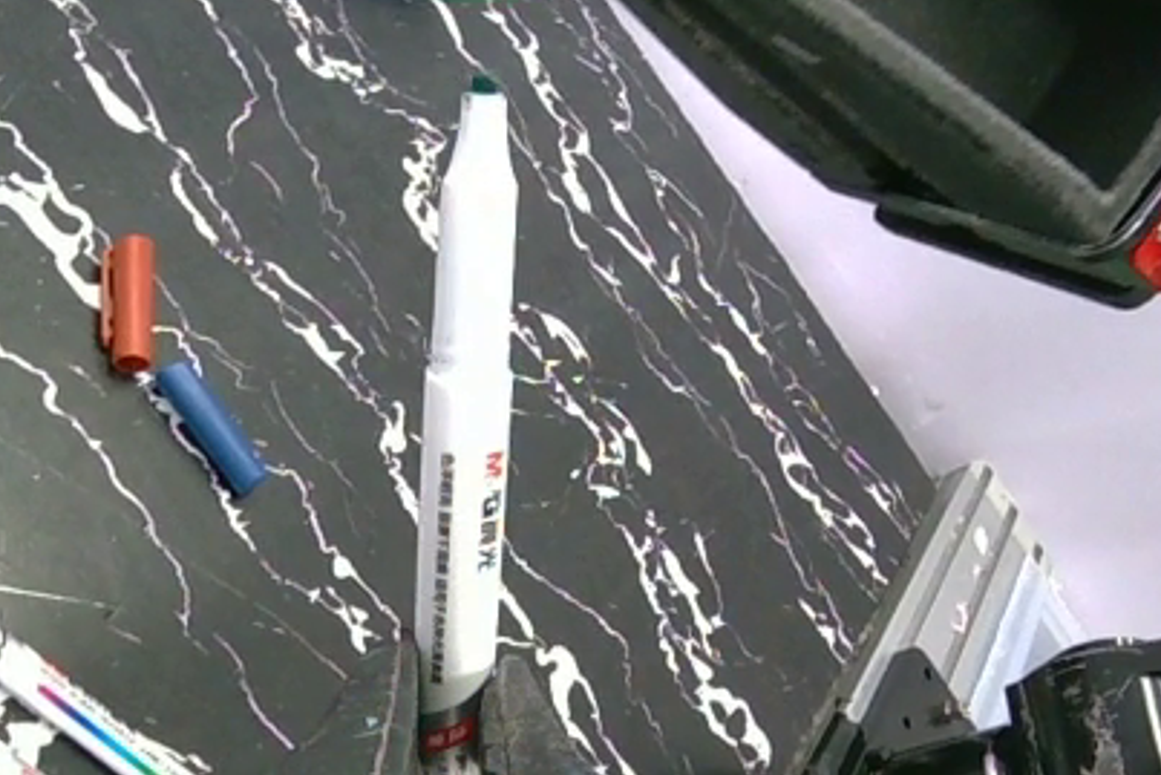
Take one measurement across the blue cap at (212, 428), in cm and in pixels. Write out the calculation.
True size: about 4.2 cm
Endpoints: (168, 367), (255, 486)
Apparent size = sqrt((255 - 168)^2 + (486 - 367)^2) = 147 px
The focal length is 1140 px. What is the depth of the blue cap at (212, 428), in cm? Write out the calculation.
Depth = focal length * true size / apparent size = 1140 * 4.2 / 147 = 32.6 cm
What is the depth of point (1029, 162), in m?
0.111
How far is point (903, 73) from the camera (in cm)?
10.8
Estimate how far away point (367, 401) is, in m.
0.381
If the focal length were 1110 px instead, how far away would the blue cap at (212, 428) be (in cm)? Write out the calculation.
Depth = focal length * true size / apparent size = 1110 * 4.2 / 147 = 31.7 cm
